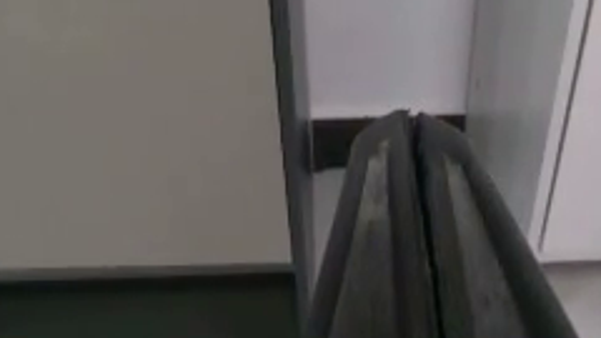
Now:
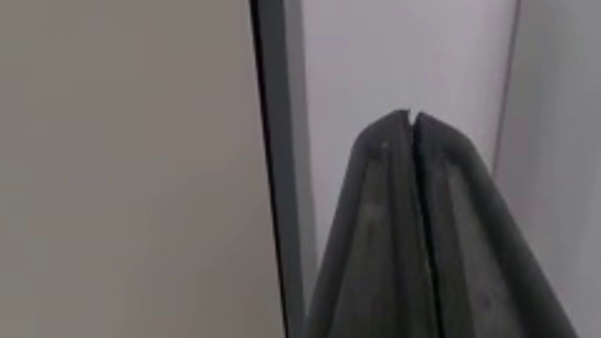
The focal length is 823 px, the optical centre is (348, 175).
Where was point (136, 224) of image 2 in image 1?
out of view
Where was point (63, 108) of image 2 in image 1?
out of view
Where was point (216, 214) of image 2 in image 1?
out of view
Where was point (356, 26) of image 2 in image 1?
out of view
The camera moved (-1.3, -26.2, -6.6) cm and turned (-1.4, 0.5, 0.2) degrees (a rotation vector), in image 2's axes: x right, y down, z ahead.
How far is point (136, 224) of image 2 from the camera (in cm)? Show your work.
In image 1: out of view, so can't triangulate
Estimated depth ≈ 31.6 cm
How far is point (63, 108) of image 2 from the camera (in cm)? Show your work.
In image 1: out of view, so can't triangulate
Estimated depth ≈ 27.5 cm
